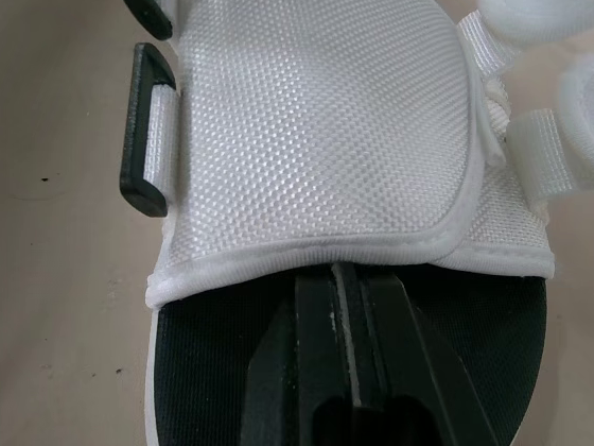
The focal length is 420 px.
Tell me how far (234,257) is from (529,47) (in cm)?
11.1

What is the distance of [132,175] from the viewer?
0.081 meters

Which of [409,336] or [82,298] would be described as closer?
[409,336]

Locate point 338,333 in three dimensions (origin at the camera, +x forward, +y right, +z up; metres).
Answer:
(0.065, 0.007, -0.018)

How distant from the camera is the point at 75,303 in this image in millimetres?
127

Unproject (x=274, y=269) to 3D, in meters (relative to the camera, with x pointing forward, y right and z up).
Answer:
(0.080, -0.004, -0.009)

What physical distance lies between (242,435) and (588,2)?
125 mm

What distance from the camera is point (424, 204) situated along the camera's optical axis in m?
0.088

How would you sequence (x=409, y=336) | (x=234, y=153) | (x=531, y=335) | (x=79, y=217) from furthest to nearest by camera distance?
(x=79, y=217) > (x=531, y=335) > (x=234, y=153) > (x=409, y=336)

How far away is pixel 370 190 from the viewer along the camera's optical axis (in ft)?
0.274

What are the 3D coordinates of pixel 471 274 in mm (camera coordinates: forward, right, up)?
(108, 46, -14)

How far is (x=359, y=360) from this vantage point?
61 millimetres

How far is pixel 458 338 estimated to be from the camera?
10.4 cm

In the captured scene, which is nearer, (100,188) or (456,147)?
(456,147)

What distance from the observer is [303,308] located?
7.1 centimetres

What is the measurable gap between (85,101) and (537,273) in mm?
182

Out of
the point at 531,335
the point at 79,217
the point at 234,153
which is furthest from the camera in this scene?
the point at 79,217

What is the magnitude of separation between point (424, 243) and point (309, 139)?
0.032 metres

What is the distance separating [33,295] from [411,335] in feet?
0.386

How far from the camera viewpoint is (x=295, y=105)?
3.61 inches

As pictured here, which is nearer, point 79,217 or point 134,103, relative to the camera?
point 134,103

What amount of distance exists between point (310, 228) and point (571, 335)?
0.129 meters

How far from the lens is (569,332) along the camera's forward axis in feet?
0.491
